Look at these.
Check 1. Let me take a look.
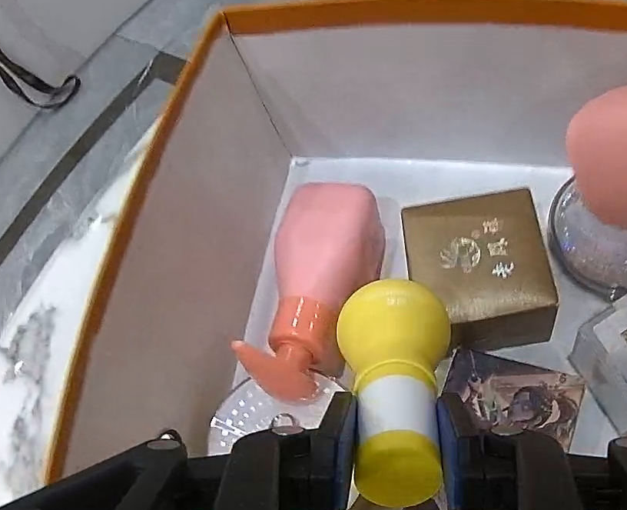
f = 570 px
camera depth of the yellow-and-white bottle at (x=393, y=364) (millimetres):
153
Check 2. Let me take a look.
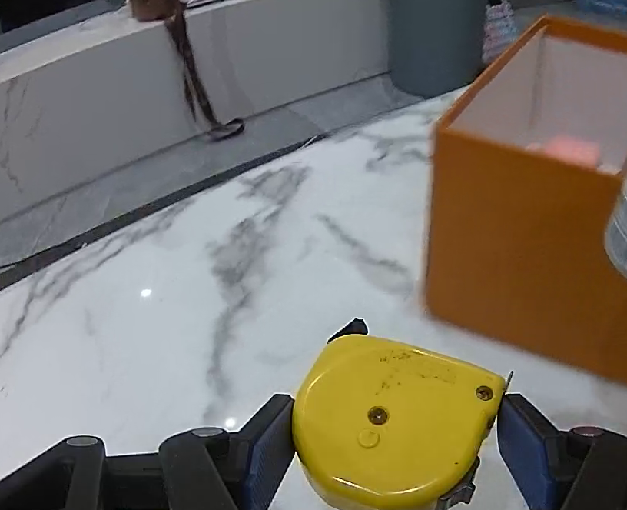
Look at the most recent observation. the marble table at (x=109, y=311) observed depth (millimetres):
347
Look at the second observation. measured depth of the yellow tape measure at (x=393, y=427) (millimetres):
136
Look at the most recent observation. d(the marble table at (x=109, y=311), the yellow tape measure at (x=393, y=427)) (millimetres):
259
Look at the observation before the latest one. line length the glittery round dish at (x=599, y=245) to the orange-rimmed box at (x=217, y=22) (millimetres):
203
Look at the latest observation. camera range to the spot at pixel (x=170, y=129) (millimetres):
1321
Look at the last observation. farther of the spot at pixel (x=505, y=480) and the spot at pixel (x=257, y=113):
spot at pixel (x=257, y=113)
